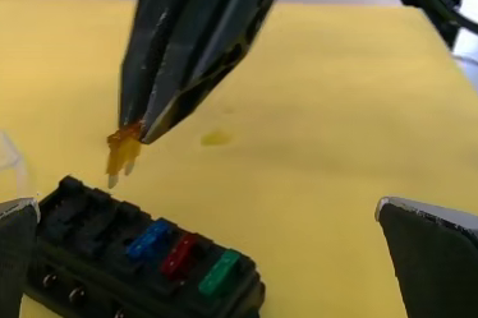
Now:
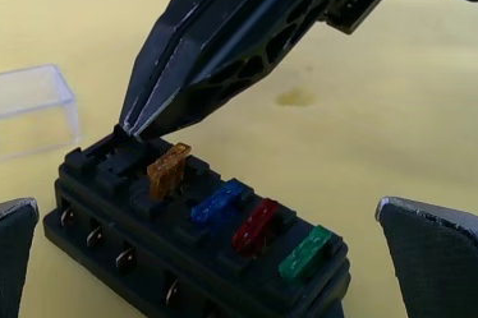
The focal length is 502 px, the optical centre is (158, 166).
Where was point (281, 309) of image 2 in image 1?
out of view
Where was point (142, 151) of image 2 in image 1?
[84, 201]
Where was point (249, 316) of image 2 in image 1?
out of view
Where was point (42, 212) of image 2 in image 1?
hidden
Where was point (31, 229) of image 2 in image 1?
on the gripper
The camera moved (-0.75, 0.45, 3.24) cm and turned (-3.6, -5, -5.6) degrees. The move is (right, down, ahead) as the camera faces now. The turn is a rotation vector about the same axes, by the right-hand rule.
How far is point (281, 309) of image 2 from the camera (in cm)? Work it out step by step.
Match in image 1: out of view, so can't triangulate
Depth ≈ 12.2 cm
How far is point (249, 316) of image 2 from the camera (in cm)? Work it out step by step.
Match in image 1: out of view, so can't triangulate
Depth ≈ 12.7 cm
